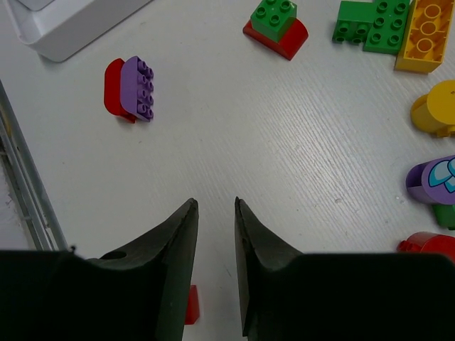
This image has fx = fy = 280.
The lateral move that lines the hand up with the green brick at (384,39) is 0.156 meters to the right.
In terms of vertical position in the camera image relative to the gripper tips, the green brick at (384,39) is further up.
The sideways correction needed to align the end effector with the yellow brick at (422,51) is 0.178 meters to the right.
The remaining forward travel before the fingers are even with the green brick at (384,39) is 0.187 meters.
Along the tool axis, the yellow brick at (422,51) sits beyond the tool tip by 0.158 meters.
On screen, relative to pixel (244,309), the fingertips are higher.
